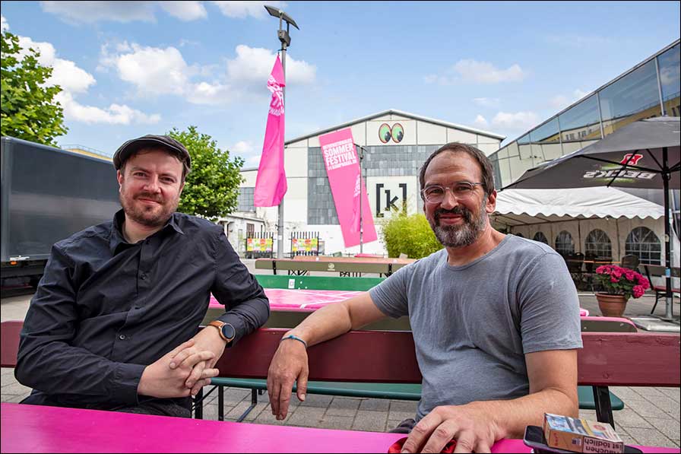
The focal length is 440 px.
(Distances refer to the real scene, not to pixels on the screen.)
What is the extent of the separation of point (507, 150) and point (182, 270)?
52.6 feet

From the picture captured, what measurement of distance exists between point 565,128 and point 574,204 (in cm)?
396

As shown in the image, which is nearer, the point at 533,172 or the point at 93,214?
the point at 533,172

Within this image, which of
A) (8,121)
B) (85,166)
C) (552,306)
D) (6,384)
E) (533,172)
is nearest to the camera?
(8,121)

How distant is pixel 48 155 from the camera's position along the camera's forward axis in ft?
25.8

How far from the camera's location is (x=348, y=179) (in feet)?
91.4

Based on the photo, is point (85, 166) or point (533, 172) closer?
point (533, 172)

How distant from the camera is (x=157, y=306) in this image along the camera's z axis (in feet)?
5.15

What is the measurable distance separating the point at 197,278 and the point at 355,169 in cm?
2614

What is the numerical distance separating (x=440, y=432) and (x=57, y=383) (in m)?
1.19

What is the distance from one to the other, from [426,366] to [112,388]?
101 centimetres

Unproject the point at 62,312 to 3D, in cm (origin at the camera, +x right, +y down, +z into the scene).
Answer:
(-96, 30, 152)

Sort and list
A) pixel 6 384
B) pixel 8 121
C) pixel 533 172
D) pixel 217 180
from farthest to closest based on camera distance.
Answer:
1. pixel 217 180
2. pixel 533 172
3. pixel 6 384
4. pixel 8 121

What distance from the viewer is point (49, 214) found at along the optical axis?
9.29 m

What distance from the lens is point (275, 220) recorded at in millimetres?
40719

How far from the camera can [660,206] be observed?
360 inches

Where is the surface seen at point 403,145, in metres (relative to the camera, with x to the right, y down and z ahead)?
(5.66, -7.34, 39.91)

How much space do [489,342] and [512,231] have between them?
1675 centimetres

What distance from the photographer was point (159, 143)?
67.4 inches

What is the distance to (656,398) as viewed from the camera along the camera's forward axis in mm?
3594

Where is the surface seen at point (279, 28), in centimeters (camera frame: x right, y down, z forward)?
(-119, -387, 862)

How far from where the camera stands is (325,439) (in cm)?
93

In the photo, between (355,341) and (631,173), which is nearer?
(355,341)
